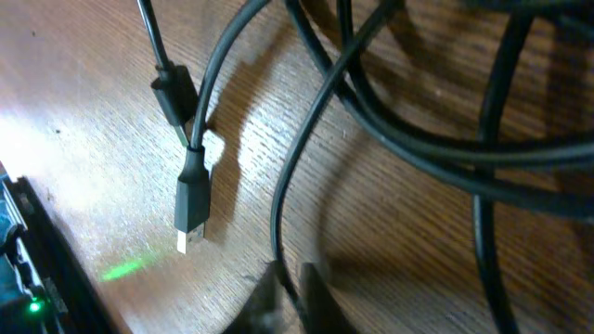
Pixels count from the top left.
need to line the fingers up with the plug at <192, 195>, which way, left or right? Left.
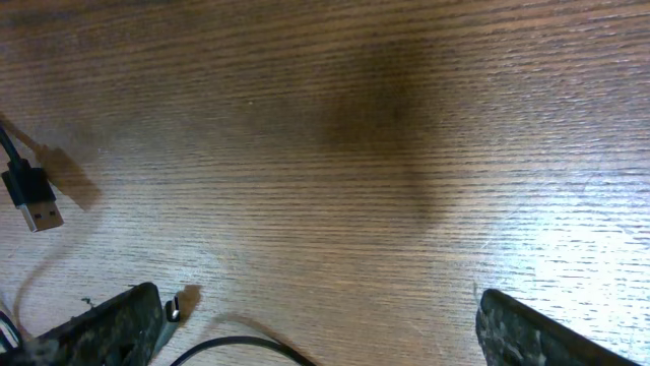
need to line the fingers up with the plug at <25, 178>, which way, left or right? Left.
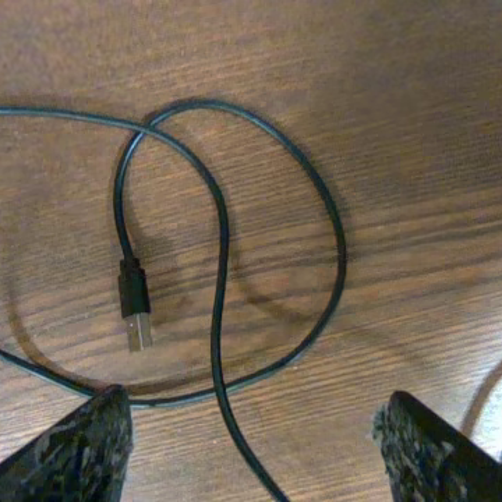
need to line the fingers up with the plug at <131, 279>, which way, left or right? Left.
